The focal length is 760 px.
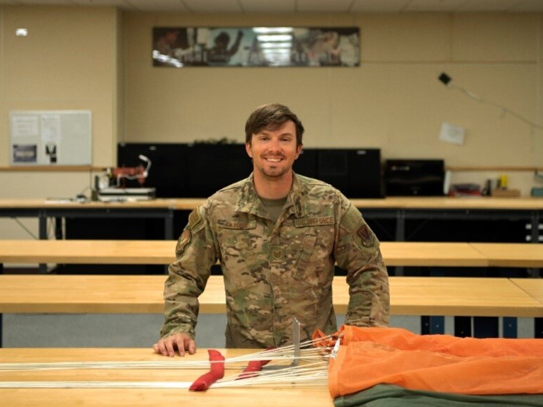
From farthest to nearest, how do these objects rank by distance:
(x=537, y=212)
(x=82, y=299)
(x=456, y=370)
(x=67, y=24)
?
(x=67, y=24)
(x=537, y=212)
(x=82, y=299)
(x=456, y=370)

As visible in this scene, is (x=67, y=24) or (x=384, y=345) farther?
(x=67, y=24)

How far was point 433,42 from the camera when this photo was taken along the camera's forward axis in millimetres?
9046

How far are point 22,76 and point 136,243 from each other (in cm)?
465

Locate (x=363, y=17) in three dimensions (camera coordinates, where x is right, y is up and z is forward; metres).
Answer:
(1.10, 2.22, 9.02)

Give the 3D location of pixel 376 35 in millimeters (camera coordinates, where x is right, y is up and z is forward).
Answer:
(1259, 2002, 9044)

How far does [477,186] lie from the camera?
8.92 m

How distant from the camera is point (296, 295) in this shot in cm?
238

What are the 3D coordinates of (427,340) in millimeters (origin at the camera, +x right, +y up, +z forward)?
(396, -348, 1917)

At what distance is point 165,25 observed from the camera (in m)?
9.09

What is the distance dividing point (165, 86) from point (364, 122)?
8.03 ft

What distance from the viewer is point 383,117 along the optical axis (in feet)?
29.9

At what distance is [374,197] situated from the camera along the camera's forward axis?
8.40 metres

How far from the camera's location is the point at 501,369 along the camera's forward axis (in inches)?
66.4

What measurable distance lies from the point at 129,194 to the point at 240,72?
2230 millimetres

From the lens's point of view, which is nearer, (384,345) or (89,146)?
(384,345)

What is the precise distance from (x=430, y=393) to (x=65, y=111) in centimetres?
788

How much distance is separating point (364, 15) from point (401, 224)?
282cm

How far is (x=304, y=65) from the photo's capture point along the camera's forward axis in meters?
9.08

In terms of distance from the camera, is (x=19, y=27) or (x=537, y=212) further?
(x=19, y=27)

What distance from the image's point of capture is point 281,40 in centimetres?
907

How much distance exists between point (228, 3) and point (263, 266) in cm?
657

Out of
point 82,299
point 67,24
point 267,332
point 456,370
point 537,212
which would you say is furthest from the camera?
point 67,24
